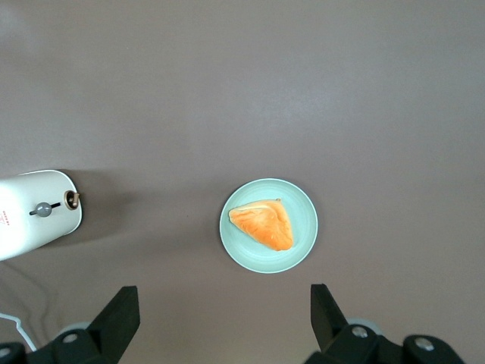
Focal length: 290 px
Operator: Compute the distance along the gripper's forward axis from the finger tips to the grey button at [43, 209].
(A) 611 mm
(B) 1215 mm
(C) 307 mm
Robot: C
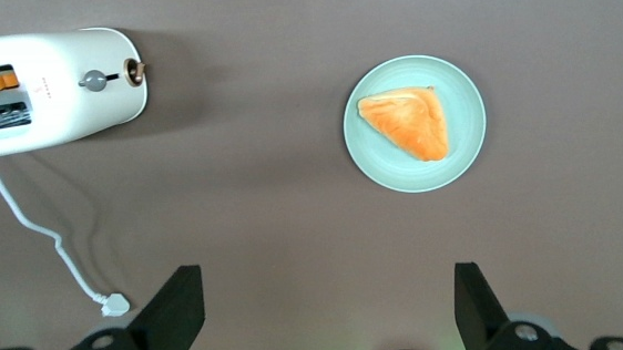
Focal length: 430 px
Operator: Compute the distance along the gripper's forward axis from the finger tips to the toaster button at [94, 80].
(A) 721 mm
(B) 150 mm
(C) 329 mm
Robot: C
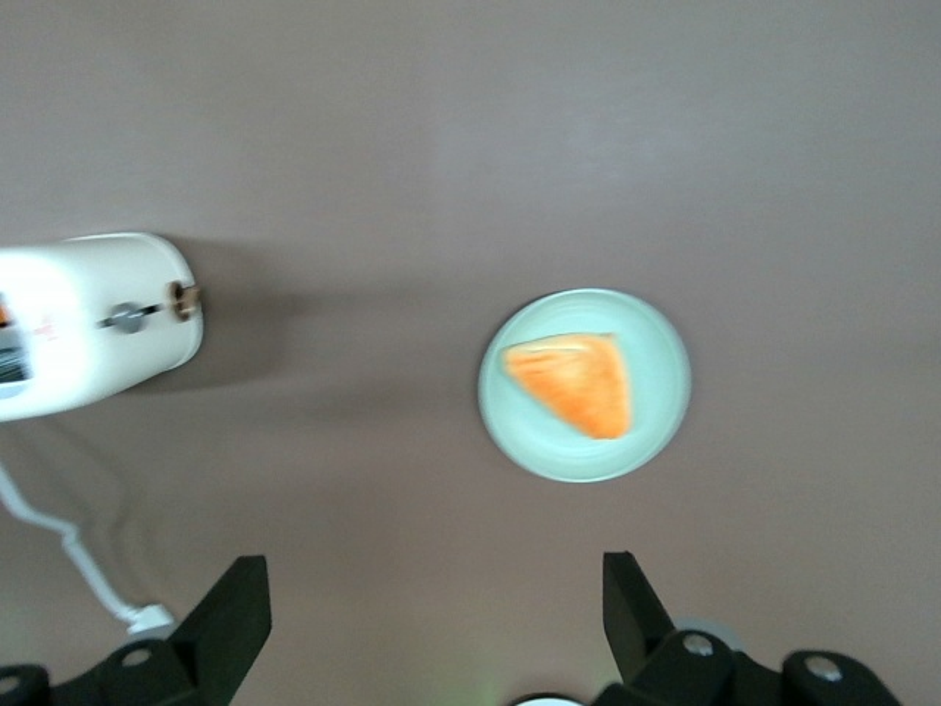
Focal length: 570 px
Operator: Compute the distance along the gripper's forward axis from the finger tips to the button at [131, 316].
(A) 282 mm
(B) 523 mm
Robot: A
